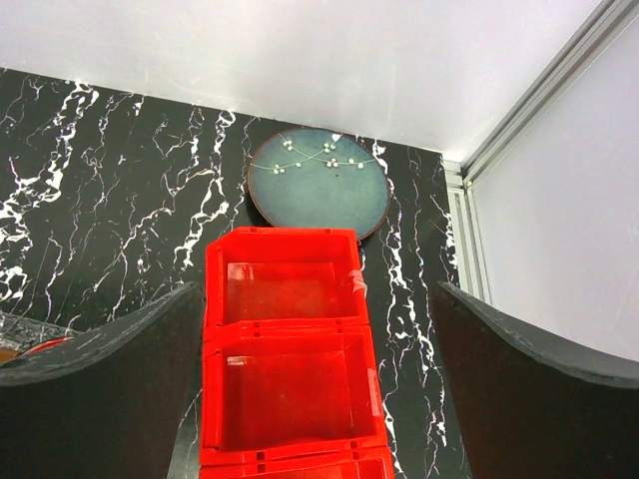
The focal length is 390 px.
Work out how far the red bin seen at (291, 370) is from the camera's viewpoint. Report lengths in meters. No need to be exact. 0.47 m
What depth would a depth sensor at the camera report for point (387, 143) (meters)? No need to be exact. 0.68 m
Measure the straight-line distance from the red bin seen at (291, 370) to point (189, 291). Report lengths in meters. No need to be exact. 0.36 m
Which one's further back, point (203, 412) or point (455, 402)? point (203, 412)
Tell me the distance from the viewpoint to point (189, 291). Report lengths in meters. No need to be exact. 0.13 m
